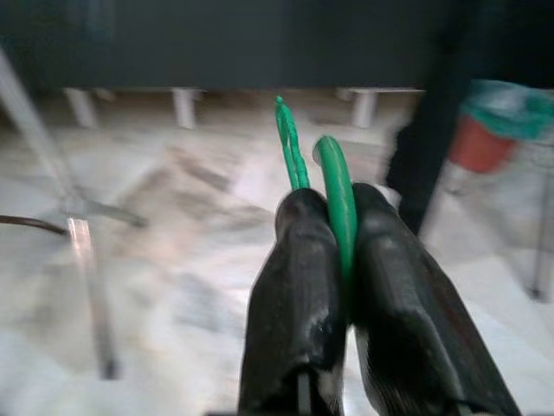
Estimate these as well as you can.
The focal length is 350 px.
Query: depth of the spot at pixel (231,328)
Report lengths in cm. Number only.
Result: 84.8
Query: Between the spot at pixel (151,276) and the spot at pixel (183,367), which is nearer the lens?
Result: spot at pixel (183,367)
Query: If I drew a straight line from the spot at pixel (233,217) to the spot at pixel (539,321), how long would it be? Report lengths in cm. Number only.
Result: 87.9
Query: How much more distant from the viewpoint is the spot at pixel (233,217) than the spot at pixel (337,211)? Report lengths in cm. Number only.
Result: 103.0
